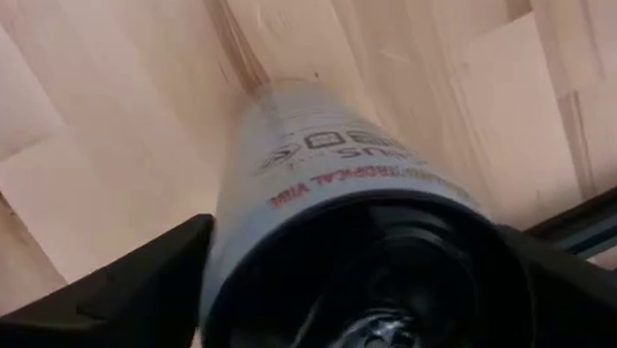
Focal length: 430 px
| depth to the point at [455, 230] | 8 cm |
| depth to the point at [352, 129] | 11 cm |
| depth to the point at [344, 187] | 8 cm |
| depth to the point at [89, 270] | 23 cm |
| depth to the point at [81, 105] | 20 cm |
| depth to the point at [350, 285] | 8 cm |
